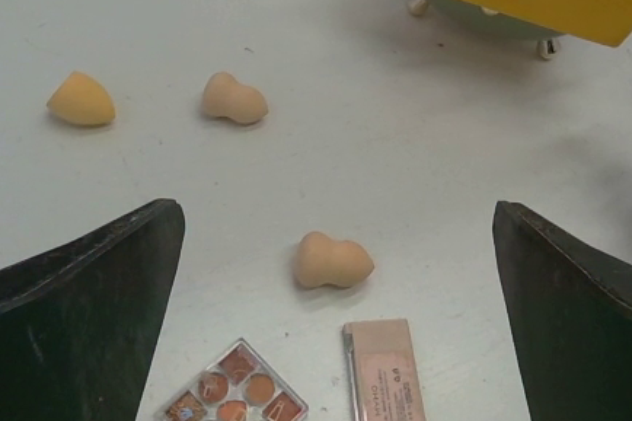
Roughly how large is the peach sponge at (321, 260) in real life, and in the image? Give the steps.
Actual span ~ 5.8 cm
Edge pixels: (293, 260), (373, 260)
Span in the image = 373 - 293 = 80 px
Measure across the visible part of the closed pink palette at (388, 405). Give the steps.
Actual span ~ 4.5 cm
Edge pixels: (351, 409), (421, 402)
Span in the image = sqrt((421 - 351)**2 + (409 - 402)**2) = 70 px
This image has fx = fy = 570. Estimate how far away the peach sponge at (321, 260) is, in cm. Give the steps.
Distance from the camera = focal length * actual span / span in the image = 570 * 5.8 / 80 = 41.3 cm
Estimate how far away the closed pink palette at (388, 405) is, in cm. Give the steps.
Distance from the camera = focal length * actual span / span in the image = 570 * 4.5 / 70 = 36.6 cm
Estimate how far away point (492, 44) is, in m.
0.64
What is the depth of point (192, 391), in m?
0.36
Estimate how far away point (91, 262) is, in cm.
10.1
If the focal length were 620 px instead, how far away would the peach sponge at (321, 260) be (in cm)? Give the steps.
Distance from the camera = focal length * actual span / span in the image = 620 * 5.8 / 80 = 45.0 cm
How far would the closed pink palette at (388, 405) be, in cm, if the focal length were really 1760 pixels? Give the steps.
Distance from the camera = focal length * actual span / span in the image = 1760 * 4.5 / 70 = 113.1 cm
